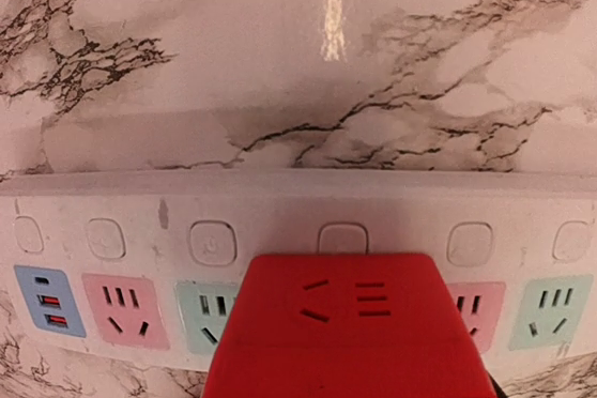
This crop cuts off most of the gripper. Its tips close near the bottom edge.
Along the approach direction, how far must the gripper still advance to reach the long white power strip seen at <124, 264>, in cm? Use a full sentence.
Only counting the approach direction, the long white power strip seen at <124, 264> is forward of the fingertip plane by 3.4cm.
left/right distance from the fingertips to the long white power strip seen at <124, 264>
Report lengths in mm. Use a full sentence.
To line the gripper up with the long white power strip seen at <124, 264>, it needs to move 75mm left.
